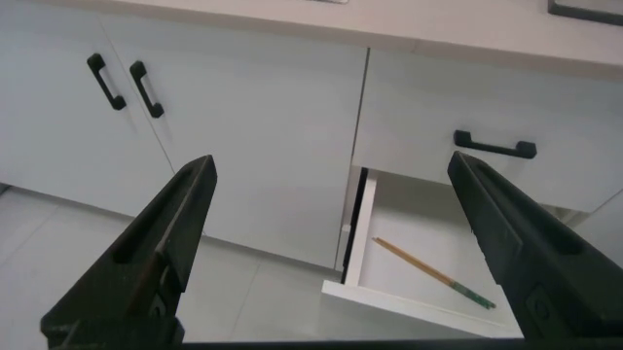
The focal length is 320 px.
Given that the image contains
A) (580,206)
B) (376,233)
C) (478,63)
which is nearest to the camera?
(478,63)

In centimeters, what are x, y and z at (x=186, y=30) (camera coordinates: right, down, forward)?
(-14.9, -18.2, 38.2)

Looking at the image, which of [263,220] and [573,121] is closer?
[573,121]

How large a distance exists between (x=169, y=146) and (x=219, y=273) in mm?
480

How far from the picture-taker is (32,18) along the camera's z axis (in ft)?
1.42

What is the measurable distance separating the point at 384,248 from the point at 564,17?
43.9 cm

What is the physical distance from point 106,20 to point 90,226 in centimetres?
81.8

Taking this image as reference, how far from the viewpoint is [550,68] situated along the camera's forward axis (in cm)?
30.5

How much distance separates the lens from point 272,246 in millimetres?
771

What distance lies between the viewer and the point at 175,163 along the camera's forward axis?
2.008ft

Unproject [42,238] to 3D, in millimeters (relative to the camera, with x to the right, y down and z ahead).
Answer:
(-831, 189, 974)

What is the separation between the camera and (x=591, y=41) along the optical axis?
0.30m

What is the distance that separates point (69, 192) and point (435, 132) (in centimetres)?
93.8

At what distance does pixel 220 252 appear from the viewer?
95.1 cm

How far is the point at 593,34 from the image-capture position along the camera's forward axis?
0.31 m

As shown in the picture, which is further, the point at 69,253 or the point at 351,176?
the point at 69,253

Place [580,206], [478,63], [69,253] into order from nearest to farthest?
[478,63] < [580,206] < [69,253]

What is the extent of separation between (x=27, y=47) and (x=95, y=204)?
0.50 m

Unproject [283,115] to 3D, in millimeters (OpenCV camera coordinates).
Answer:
(-34, -90, 445)

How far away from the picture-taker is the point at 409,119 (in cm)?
40.1

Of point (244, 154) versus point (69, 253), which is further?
point (69, 253)

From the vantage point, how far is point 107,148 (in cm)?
63.5

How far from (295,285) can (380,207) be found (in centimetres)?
38.2
